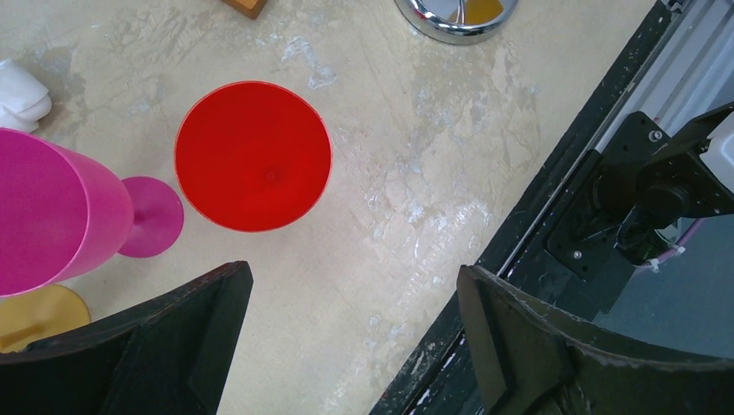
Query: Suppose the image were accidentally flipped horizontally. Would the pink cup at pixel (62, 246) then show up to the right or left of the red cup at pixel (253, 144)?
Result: right
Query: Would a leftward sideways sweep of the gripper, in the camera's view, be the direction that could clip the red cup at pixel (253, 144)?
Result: yes
